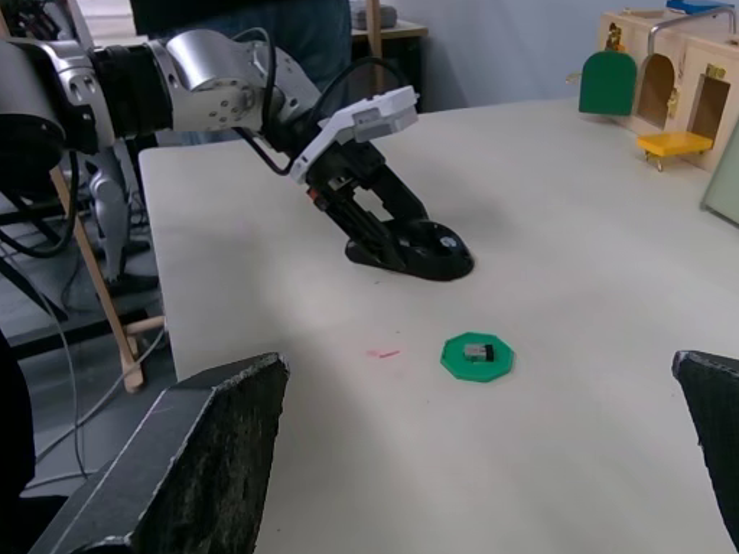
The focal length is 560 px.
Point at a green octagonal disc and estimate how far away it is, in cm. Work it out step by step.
Location: (477, 357)
Edges: (441, 352), (513, 362)
Size in the image = sqrt((513 - 441)**2 + (362 - 352)**2) = 73 px
Real size ~ 4.8 cm
Distance = focal length * real size / size in the image = 560 * 4.8 / 73 = 36.8 cm
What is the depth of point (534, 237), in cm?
50.6
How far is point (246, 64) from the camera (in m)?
0.42
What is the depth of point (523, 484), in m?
0.29
